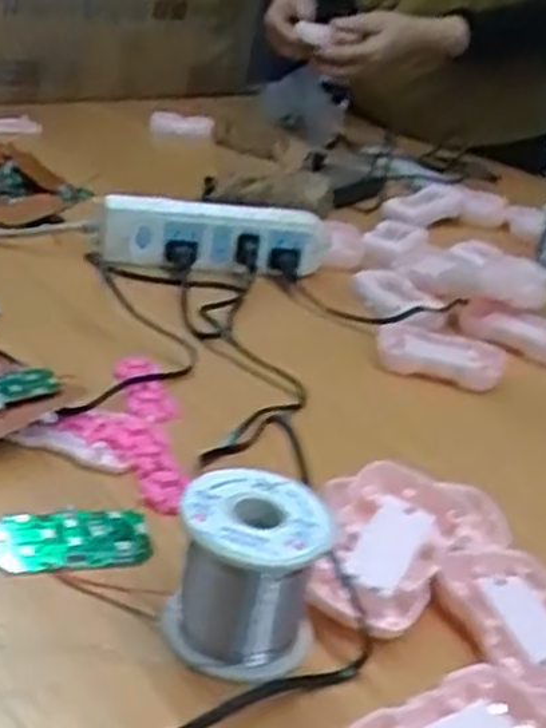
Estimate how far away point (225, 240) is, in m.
0.752
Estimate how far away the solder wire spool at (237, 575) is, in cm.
38.2
